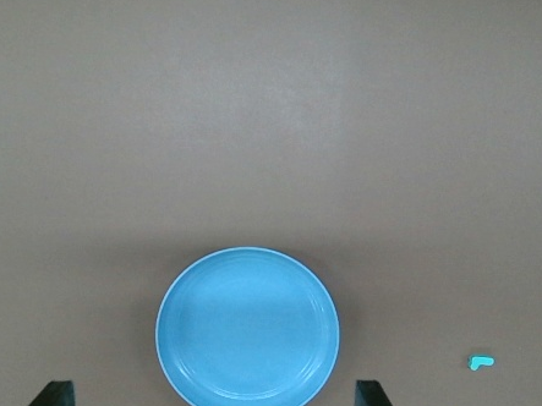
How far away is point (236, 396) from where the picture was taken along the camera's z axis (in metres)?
0.527

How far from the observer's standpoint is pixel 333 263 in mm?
527

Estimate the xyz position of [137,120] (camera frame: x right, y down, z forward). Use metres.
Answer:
(-0.144, -0.089, 0.504)

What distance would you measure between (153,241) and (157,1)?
255 millimetres

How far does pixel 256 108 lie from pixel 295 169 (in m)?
0.078

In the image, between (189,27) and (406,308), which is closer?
(189,27)

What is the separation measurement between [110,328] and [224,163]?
0.226 metres

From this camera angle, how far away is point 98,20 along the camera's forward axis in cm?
49.2

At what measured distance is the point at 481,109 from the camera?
51.8cm

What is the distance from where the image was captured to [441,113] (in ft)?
1.696

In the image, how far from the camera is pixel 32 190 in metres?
0.506

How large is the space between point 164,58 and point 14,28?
0.163m

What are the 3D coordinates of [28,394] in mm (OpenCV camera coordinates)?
(-280, 221, 526)

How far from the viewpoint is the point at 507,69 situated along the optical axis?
51.6 cm

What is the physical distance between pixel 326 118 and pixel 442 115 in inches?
4.90

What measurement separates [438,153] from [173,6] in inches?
12.70

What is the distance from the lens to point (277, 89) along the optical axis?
508mm

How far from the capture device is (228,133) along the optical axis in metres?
0.509

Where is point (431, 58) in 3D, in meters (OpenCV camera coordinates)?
(0.169, -0.153, 0.511)
